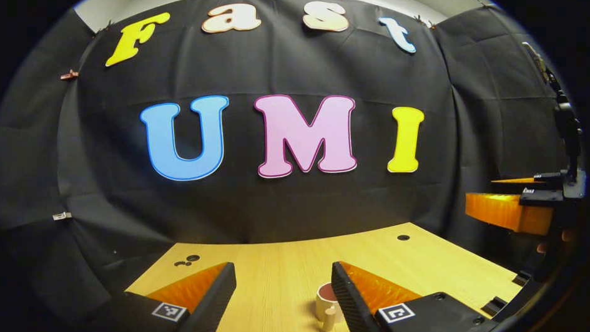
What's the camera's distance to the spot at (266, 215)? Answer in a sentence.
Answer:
The spot at (266, 215) sits about 68.6 centimetres away.
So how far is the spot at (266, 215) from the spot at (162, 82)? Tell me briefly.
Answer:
About 67.9 centimetres, straight-line.
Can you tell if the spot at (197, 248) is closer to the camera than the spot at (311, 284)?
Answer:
No
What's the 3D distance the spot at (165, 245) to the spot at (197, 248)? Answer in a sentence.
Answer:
It's about 14.3 centimetres.
